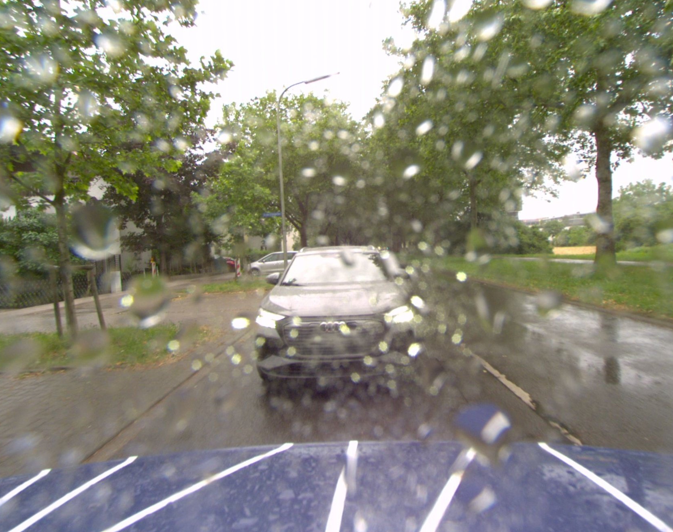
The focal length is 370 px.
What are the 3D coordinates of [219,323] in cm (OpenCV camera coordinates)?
(-275, 136, 902)

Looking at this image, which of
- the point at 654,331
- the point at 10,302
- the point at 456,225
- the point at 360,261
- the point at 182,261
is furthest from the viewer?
the point at 456,225

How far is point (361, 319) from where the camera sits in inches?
152

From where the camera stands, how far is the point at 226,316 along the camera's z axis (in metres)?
10.1

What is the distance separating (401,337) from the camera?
4010 millimetres

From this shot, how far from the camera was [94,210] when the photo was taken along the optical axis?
26.0 meters

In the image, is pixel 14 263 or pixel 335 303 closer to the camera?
pixel 335 303

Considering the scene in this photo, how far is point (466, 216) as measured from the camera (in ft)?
177

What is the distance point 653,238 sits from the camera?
42303mm

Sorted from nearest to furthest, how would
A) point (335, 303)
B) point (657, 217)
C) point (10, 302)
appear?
point (335, 303), point (10, 302), point (657, 217)

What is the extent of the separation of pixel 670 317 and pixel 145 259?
3036 cm

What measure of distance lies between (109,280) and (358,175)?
66.4 ft

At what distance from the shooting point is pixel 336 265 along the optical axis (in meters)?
5.28

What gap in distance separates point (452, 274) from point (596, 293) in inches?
434

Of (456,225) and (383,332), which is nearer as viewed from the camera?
(383,332)

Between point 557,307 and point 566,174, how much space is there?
75.4 feet

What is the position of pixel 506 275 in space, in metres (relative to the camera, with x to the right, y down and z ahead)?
(7.64, 0.40, 16.06)

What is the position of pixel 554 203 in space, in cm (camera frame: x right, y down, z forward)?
(1700, -487, 2764)

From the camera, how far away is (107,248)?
2295 cm

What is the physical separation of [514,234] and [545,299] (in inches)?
1719

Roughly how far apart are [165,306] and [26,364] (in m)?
7.47

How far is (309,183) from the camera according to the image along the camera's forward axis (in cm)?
3318

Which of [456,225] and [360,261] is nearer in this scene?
[360,261]
